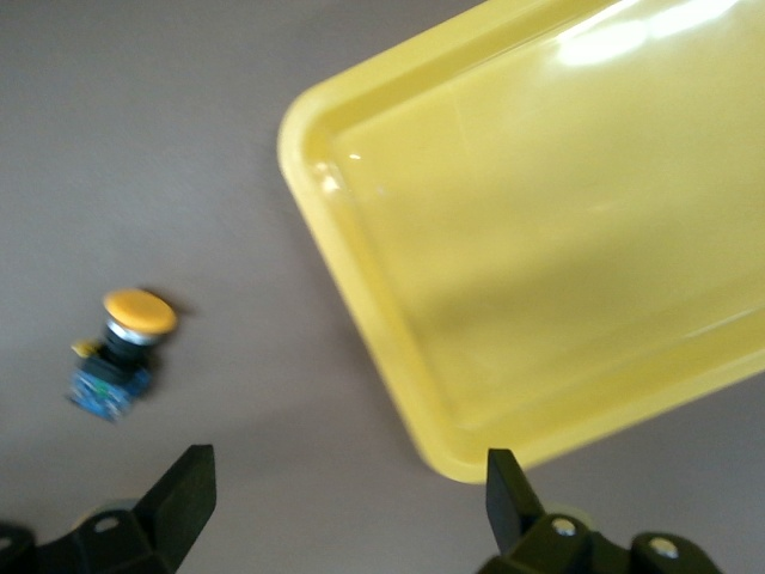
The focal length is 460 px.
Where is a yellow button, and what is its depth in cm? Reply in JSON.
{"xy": [136, 310], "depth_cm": 28.4}
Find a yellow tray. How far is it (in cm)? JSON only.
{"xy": [530, 185], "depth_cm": 28.9}
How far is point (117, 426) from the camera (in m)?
0.325
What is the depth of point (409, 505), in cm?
33.8
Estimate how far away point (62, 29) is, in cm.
27.0
